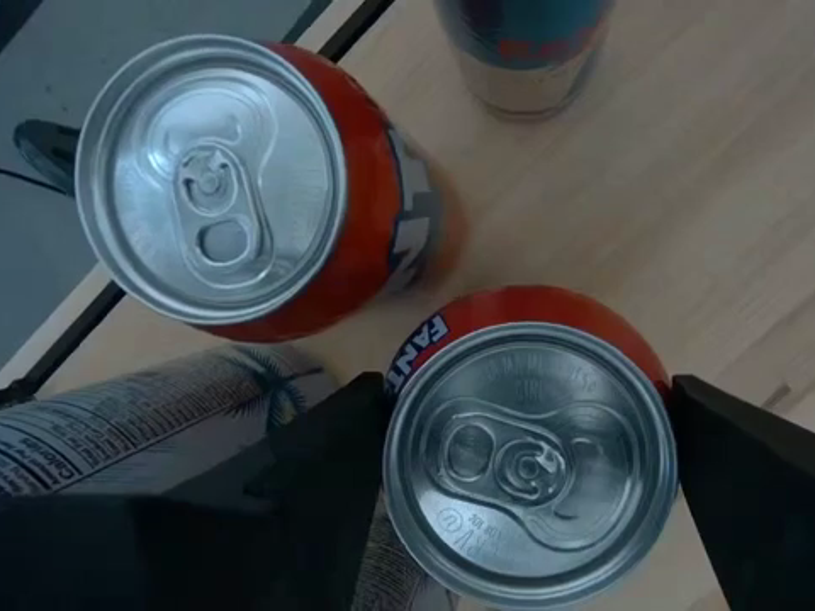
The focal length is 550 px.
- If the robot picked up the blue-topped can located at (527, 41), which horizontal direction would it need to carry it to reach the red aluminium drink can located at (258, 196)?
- left
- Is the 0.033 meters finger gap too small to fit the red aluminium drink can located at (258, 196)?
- yes
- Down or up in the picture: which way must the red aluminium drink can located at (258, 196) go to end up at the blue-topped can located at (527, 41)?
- up
